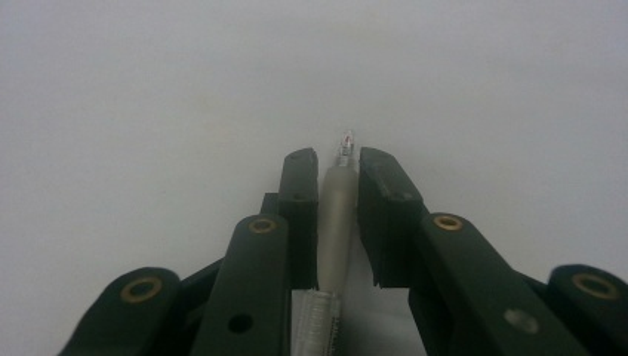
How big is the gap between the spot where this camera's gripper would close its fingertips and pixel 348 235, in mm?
23

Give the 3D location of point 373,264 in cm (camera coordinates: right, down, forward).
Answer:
(1.6, 2.3, 8.3)

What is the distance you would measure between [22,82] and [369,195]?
14.8 cm

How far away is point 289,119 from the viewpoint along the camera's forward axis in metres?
0.127

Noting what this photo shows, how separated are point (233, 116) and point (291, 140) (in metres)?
0.025

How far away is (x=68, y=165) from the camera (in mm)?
119

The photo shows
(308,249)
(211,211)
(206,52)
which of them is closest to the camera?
(308,249)

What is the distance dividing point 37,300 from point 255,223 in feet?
0.281

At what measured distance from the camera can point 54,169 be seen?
11.9cm

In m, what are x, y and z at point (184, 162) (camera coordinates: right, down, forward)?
(-0.048, -0.006, 0.120)

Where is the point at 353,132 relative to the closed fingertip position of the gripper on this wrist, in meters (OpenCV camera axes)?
(0.007, -0.024, 0.012)

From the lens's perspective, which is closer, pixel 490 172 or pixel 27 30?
pixel 490 172

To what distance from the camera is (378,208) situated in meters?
0.079

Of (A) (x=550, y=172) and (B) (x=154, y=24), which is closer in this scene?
(A) (x=550, y=172)

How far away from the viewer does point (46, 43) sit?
0.138 m

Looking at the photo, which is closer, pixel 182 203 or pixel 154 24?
pixel 182 203

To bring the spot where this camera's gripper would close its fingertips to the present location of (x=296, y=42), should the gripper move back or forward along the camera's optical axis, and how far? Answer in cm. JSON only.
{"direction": "forward", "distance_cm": 2.7}

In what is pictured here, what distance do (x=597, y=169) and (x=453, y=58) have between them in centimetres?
7.0

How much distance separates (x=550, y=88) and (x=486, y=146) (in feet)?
0.138

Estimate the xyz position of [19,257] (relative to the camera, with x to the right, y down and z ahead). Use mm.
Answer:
(-98, 27, 107)

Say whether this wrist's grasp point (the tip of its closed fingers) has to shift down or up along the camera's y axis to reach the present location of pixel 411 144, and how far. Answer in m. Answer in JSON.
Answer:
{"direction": "up", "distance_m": 0.019}

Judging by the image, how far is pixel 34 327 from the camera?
0.100 metres

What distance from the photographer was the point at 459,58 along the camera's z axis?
13.8 cm

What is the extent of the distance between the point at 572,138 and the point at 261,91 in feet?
0.410

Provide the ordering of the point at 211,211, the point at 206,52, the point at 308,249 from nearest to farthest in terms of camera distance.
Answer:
the point at 308,249, the point at 211,211, the point at 206,52

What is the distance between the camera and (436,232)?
6.9cm

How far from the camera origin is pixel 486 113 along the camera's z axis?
0.424ft
